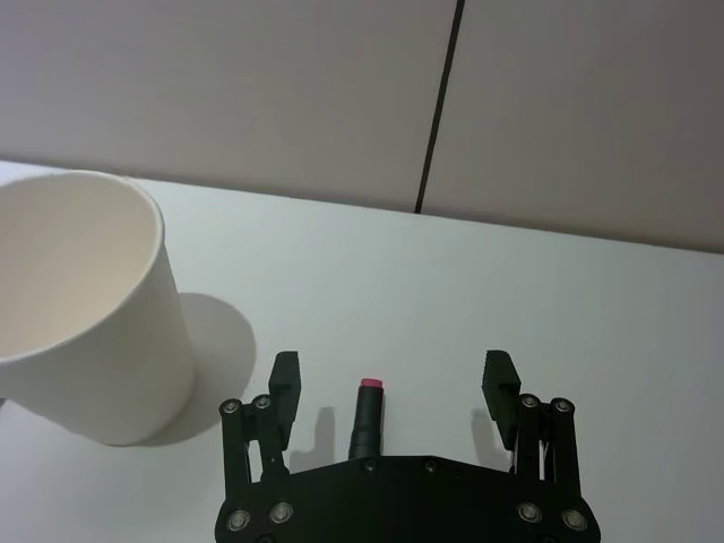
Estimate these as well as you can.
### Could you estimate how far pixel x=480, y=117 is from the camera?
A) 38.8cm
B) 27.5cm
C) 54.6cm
B) 27.5cm

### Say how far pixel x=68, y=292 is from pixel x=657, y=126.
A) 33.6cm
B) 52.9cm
A) 33.6cm

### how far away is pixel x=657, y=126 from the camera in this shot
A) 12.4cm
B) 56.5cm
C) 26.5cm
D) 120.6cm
C) 26.5cm

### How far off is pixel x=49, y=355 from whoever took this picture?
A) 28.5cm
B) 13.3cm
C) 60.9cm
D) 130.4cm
B) 13.3cm

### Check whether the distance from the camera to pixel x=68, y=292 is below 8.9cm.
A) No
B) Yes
A) No

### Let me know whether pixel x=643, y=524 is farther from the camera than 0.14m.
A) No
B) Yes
B) Yes

